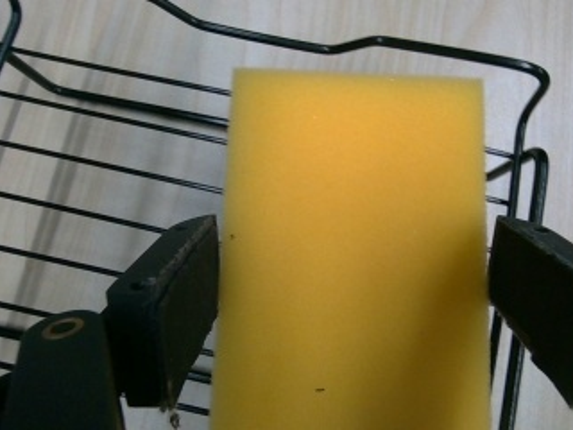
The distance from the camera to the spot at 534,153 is 123 millimeters.
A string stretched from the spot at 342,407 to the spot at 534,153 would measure 101 millimeters.
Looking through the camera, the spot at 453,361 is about 99 millimeters away.
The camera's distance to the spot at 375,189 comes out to 105 millimeters.
